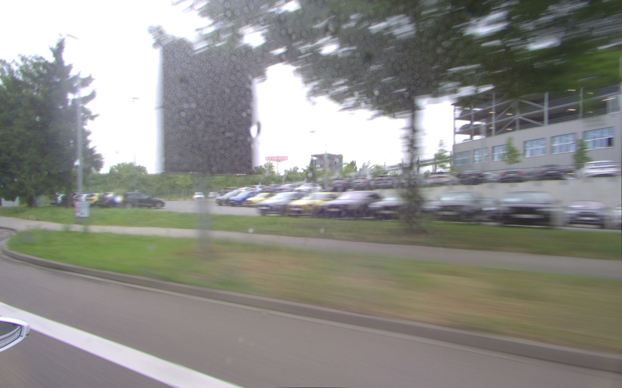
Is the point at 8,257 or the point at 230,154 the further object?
the point at 8,257

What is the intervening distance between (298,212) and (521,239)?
1023cm

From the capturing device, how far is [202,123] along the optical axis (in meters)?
7.32

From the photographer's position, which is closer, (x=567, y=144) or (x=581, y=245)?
(x=581, y=245)

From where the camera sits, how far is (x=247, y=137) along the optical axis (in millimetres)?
8084

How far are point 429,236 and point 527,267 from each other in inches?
127

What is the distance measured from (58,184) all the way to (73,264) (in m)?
22.1

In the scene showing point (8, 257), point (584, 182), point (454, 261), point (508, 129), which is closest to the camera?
point (454, 261)

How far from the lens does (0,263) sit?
305 inches

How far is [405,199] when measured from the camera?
1019 centimetres

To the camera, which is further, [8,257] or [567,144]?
[567,144]

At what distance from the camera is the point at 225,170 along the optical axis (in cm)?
775

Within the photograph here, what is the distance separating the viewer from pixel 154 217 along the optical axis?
59.1 feet

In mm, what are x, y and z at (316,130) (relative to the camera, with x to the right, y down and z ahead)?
(247, -3148, 15059)

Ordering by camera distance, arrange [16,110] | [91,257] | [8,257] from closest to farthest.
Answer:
[91,257]
[8,257]
[16,110]

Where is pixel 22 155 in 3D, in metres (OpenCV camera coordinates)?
(-25.55, -3.81, 28.17)

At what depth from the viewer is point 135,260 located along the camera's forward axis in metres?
6.95

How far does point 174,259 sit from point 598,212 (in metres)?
21.2

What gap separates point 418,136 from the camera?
1003 cm

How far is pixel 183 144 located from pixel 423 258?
586cm

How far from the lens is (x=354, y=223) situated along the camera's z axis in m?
12.2

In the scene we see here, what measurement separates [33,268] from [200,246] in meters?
3.56

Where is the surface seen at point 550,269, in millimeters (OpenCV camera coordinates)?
(4500, 1263, 5983)
